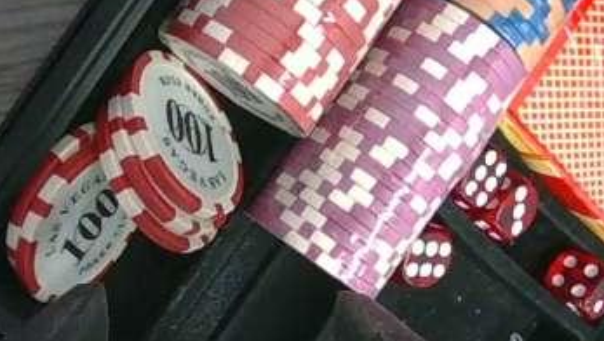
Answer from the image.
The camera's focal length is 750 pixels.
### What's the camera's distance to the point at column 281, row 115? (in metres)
about 0.158 m

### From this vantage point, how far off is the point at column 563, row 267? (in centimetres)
about 26.1 cm

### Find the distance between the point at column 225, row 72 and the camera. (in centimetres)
about 15.3 cm

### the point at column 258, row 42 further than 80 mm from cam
yep

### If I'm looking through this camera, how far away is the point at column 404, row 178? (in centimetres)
about 17.4 cm

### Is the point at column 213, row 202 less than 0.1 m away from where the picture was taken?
nope

